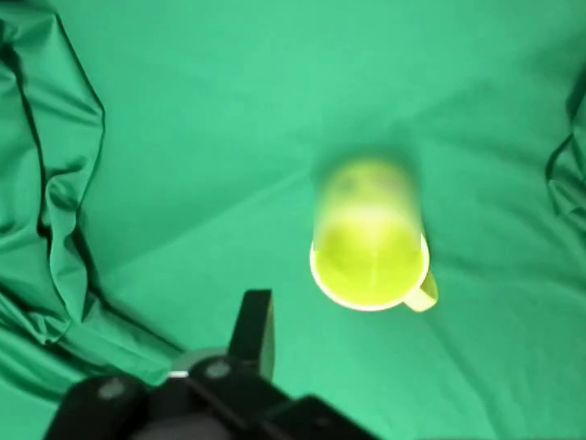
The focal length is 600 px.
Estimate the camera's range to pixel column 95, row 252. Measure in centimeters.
It's about 56.5 centimeters away.
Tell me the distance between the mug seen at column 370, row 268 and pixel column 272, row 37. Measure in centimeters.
approx 19.9 centimeters
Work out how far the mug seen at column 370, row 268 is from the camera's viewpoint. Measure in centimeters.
About 49.3 centimeters from the camera.
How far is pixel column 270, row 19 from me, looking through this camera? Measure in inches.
The camera is 17.9 inches from pixel column 270, row 19.
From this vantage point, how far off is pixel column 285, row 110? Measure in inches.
Around 19.1 inches.
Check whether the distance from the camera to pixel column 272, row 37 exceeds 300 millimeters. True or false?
True
